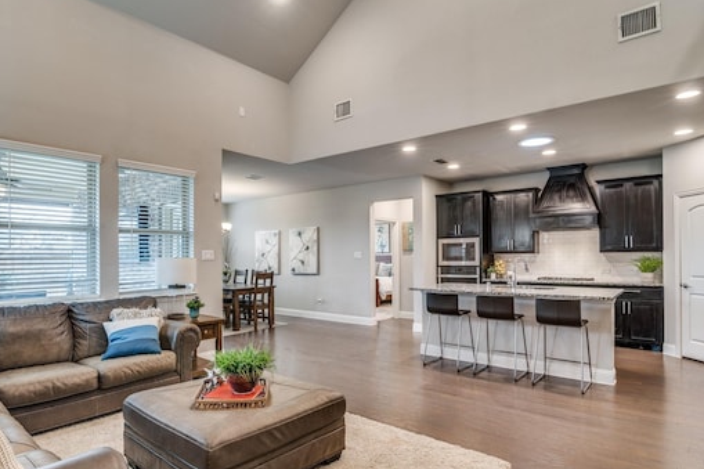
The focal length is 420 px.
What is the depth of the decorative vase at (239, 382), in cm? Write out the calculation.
Endpoints: (226, 380), (256, 383)
Actual span ≈ 18.1 cm
Span in the image = √((256 - 226)² + (383 - 380)²) = 30 px
Depth = focal length × actual span / span in the image = 420 × 18.1 / 30 = 253.4 cm
